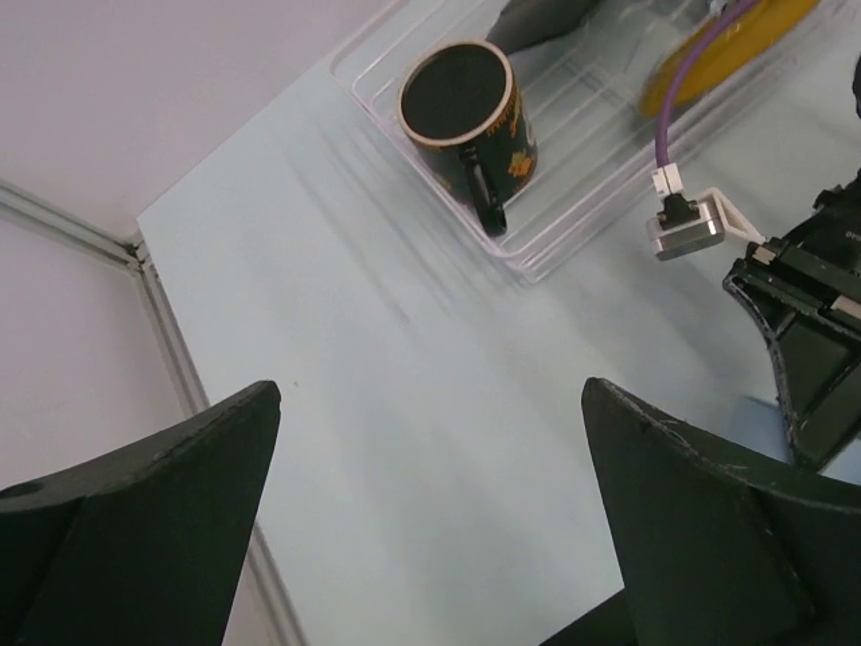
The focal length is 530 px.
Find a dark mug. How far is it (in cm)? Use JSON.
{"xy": [462, 115], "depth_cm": 43.5}
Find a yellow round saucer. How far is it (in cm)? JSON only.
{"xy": [736, 50], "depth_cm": 38.3}
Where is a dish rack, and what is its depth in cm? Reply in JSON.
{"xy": [584, 80], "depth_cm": 54.6}
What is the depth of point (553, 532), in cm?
43.8
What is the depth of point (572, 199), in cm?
51.5
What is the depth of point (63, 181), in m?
0.64
